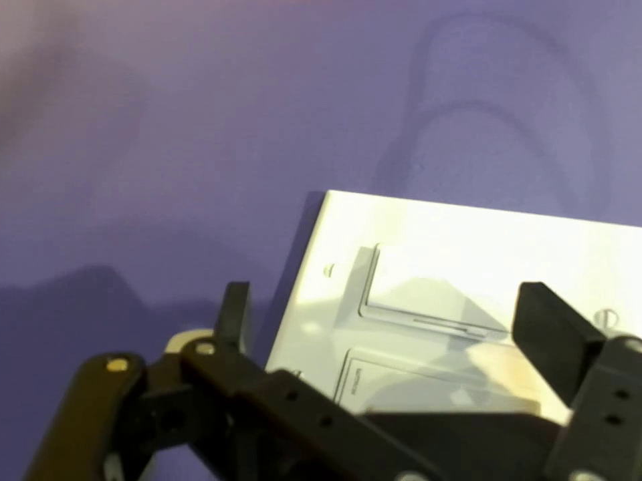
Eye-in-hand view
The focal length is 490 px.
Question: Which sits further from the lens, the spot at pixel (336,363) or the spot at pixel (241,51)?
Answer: The spot at pixel (241,51)

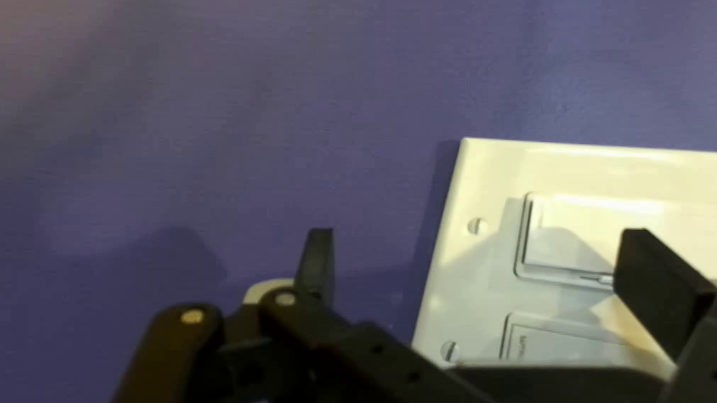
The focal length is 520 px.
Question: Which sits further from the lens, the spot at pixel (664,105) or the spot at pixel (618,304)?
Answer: The spot at pixel (664,105)

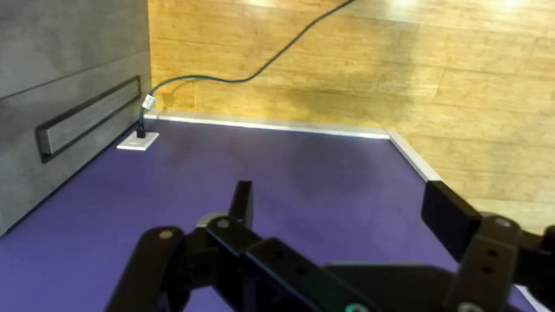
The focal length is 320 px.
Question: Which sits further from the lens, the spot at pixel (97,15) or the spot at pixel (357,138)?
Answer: The spot at pixel (357,138)

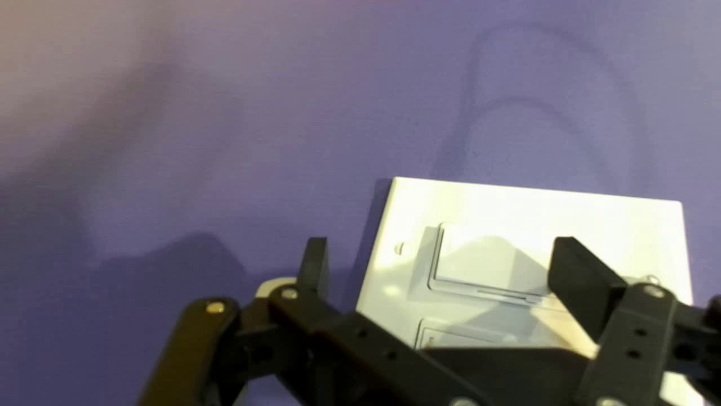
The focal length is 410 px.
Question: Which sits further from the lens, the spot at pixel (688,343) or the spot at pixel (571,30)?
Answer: The spot at pixel (571,30)

